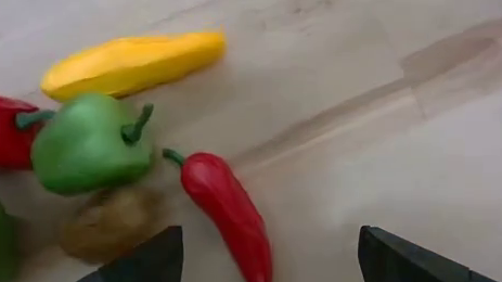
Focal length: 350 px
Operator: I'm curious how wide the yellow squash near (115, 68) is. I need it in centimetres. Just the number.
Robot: 1.7
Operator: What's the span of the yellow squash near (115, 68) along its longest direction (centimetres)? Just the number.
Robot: 5.8
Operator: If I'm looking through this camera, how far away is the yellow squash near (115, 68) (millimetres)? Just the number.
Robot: 112
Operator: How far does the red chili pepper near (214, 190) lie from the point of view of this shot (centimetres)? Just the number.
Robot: 11.0
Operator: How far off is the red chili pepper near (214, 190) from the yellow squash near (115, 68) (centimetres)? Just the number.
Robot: 5.0
